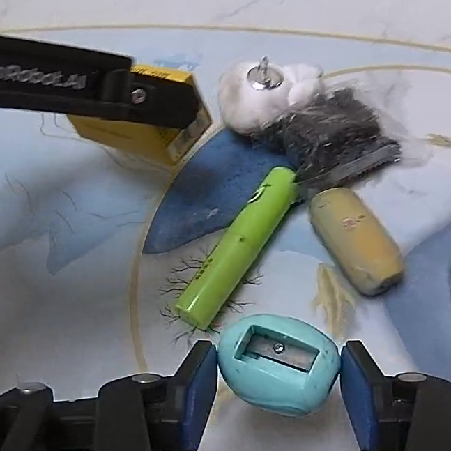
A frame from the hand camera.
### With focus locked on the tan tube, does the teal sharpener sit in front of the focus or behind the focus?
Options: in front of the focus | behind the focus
in front of the focus

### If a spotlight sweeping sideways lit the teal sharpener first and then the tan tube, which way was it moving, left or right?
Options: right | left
right

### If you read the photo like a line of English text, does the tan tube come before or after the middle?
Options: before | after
after

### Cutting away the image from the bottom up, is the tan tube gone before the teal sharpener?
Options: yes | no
no

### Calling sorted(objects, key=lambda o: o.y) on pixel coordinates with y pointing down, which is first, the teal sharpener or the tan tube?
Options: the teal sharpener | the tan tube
the tan tube

